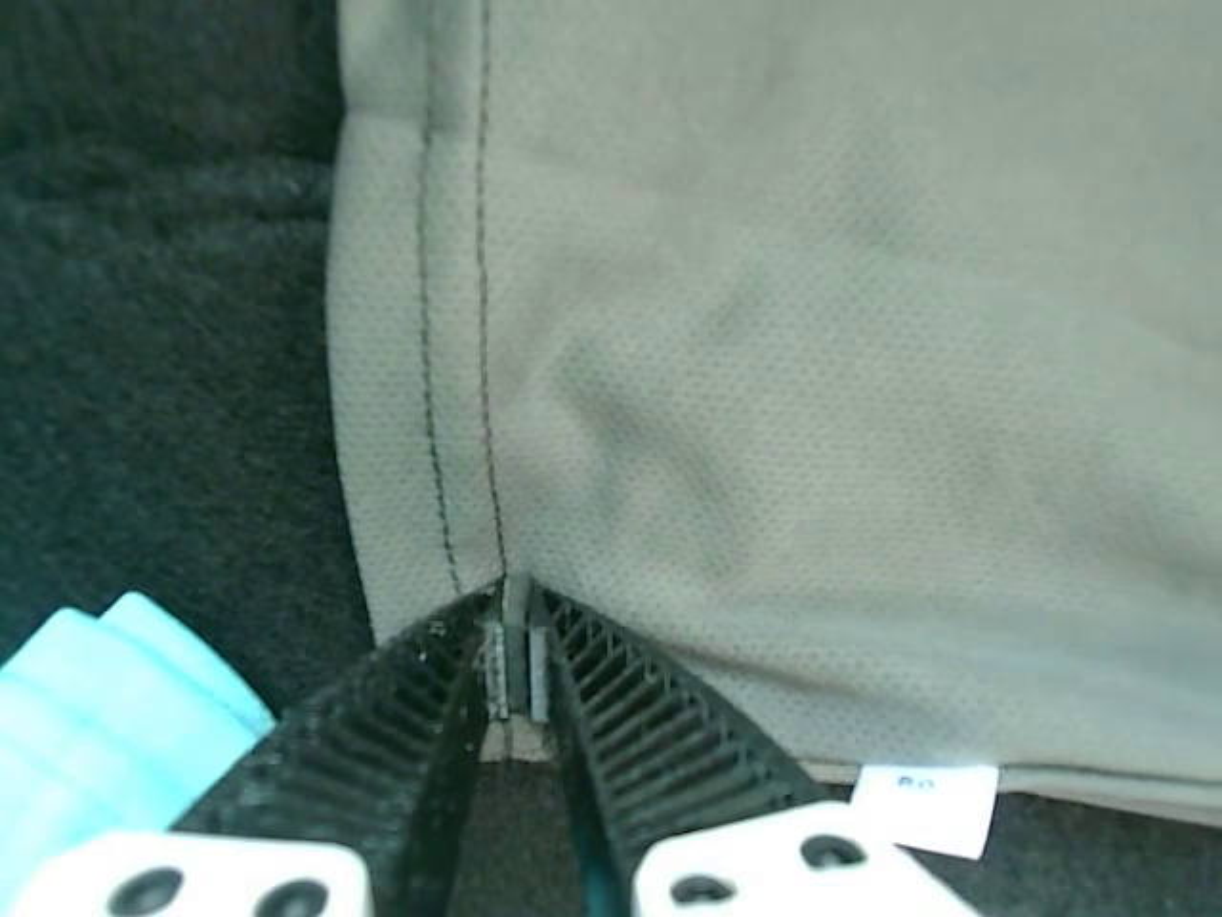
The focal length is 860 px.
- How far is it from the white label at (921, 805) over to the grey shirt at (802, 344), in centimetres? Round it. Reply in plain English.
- The Euclidean distance from the white label at (921, 805) to the grey shirt at (802, 344) measures 8cm.
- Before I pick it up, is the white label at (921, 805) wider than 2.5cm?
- Nope
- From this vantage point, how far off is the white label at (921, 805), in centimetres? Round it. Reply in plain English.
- The estimated depth of the white label at (921, 805) from the camera is 15cm.
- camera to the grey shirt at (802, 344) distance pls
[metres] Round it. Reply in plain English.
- The distance between the lens and the grey shirt at (802, 344) is 0.14m.
